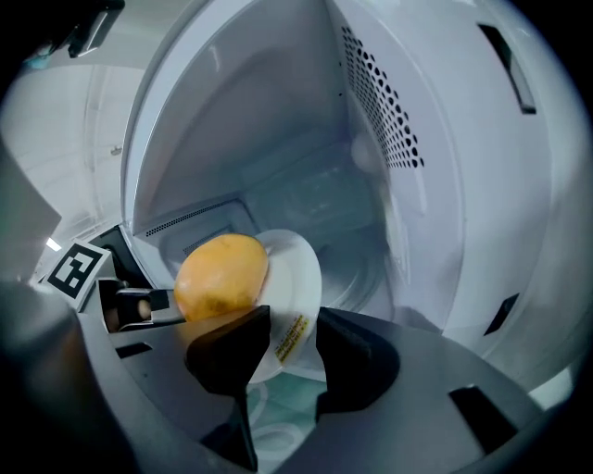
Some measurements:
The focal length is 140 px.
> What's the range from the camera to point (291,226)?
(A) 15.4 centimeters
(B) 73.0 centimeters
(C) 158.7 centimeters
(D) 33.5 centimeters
(D)
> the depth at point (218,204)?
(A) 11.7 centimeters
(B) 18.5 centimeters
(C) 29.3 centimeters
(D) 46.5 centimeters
(C)
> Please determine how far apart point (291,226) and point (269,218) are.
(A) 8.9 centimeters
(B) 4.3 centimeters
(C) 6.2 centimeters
(C)
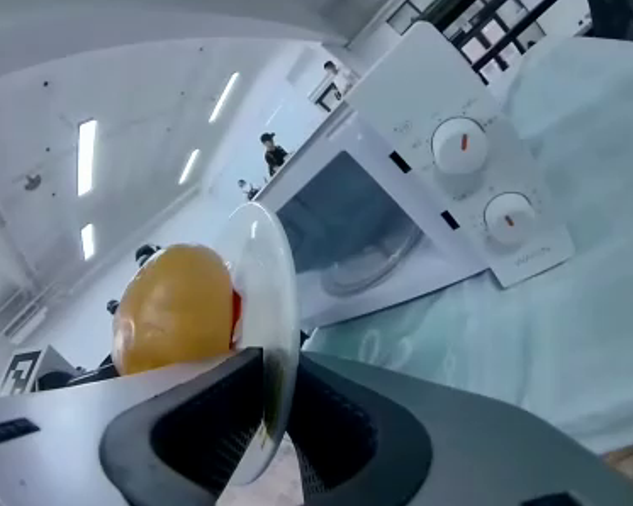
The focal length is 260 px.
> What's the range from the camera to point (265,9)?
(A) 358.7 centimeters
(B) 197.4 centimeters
(B)
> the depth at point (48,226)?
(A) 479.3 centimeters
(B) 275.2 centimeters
(B)
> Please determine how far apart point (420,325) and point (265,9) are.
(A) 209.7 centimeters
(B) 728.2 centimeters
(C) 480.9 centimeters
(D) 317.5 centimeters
(D)
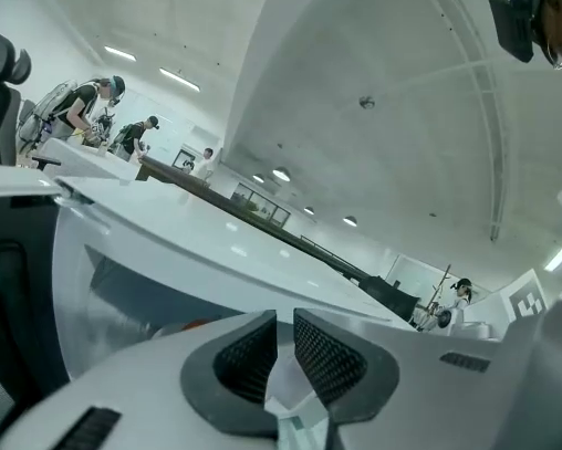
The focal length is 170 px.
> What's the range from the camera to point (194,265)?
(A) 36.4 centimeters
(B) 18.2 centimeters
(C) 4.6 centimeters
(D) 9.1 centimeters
(D)
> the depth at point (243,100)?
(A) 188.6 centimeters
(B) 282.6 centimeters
(A)
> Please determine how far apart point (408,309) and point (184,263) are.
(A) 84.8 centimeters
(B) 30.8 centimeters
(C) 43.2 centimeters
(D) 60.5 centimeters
(A)
